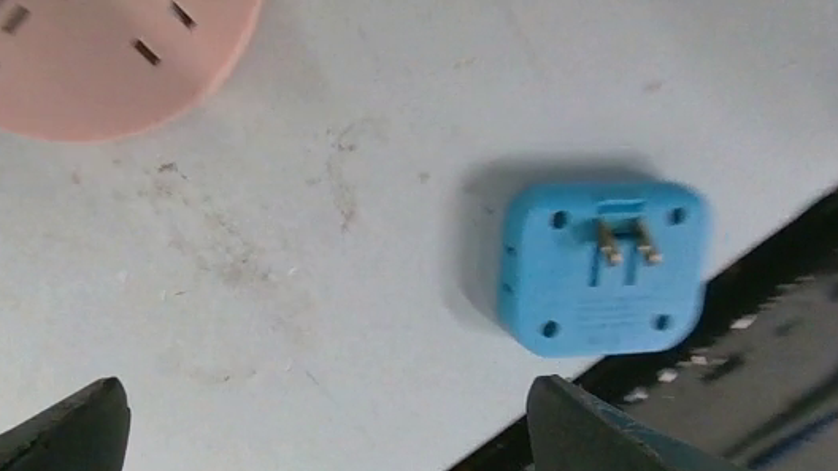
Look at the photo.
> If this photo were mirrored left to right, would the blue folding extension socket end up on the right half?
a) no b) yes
a)
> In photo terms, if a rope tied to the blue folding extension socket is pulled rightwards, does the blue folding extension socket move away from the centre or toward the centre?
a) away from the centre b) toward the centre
a)
